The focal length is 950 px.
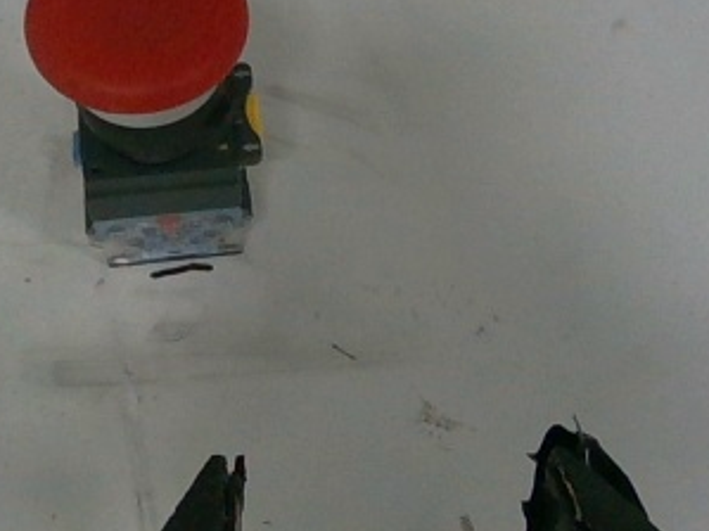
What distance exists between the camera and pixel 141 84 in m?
0.157

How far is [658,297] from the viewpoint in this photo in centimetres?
23.1

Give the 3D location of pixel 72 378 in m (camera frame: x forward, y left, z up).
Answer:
(0.208, 0.064, -0.025)

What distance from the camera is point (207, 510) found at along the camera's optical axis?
0.086 m

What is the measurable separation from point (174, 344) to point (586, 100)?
0.125 meters

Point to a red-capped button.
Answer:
[138, 20]

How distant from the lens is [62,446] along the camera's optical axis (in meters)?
0.202

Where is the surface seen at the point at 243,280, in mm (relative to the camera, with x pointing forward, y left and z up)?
(222, 27, -4)

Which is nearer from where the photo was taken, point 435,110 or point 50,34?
point 50,34

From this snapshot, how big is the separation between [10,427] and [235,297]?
5.8cm

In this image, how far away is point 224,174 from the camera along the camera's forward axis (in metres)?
0.192

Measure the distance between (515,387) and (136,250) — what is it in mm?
92

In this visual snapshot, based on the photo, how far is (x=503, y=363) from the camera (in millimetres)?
221

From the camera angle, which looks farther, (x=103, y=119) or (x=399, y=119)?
(x=399, y=119)

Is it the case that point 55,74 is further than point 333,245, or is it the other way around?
point 333,245

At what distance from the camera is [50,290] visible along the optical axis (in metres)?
0.216

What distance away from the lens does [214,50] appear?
160 millimetres

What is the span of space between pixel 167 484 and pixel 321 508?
3.4 cm
